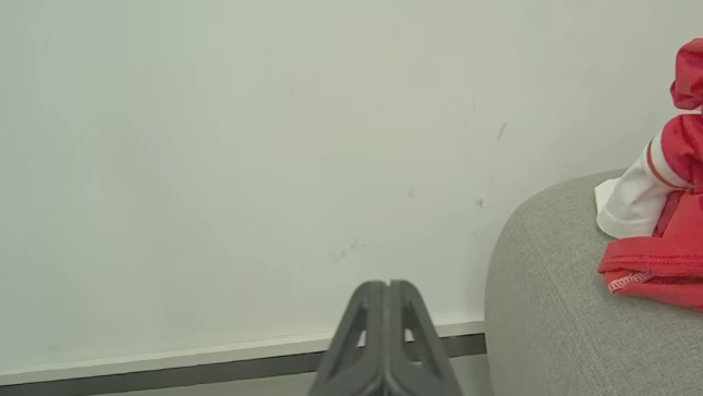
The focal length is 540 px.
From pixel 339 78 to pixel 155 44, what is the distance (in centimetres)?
21.3

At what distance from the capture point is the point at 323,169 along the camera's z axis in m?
0.694

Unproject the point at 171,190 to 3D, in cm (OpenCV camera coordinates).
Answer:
(-23.1, -0.8, 72.7)

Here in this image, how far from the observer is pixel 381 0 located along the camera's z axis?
617 mm

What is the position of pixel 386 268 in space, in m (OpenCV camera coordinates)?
(0.052, 0.095, 0.727)

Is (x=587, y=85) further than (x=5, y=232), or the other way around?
(x=5, y=232)

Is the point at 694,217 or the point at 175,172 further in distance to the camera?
the point at 175,172

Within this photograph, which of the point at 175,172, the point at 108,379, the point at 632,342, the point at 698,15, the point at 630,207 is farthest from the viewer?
the point at 108,379

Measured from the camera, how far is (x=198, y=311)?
0.793 m

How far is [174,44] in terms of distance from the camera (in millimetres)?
658

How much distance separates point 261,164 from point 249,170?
0.018 meters

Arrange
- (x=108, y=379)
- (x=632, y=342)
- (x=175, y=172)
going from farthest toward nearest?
(x=108, y=379), (x=175, y=172), (x=632, y=342)

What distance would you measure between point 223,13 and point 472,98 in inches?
11.74

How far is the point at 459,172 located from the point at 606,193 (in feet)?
0.842

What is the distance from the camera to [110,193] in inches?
29.00

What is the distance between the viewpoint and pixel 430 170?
0.680 metres

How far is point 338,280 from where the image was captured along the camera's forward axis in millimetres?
750

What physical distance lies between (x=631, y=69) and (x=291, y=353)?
59.8cm

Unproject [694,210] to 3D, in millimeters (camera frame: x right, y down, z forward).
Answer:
(216, 6, 310)

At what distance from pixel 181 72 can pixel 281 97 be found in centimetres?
11.9

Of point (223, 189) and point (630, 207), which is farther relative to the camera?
point (223, 189)

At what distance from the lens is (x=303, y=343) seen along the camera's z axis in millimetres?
788

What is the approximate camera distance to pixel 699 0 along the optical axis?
0.577m
